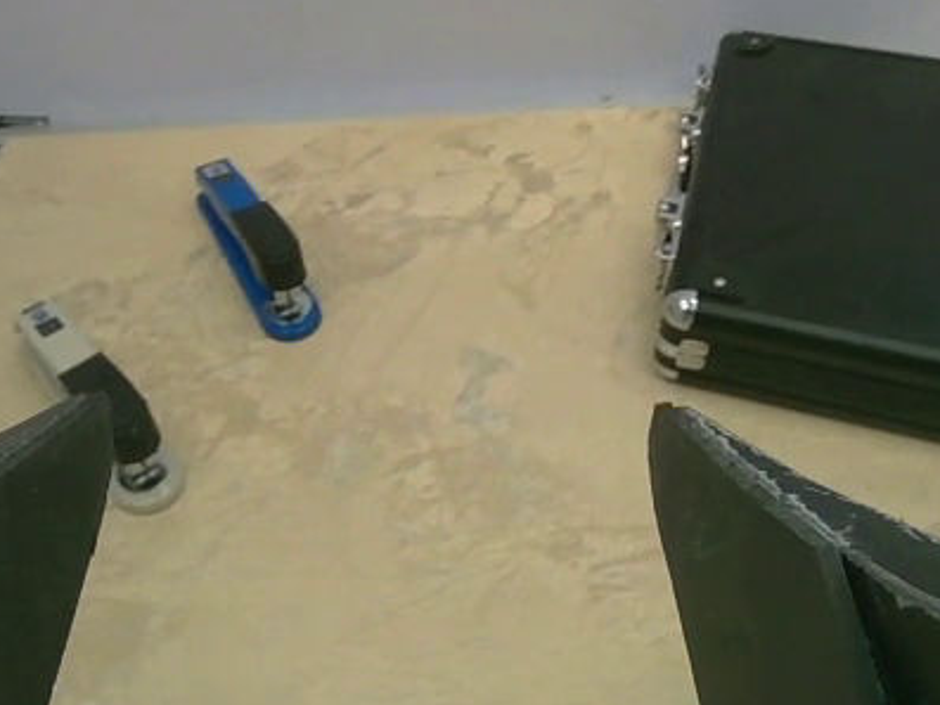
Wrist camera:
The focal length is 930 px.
The black case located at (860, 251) is positioned to the gripper's right.
The side of the gripper that the blue stapler is on is the left.
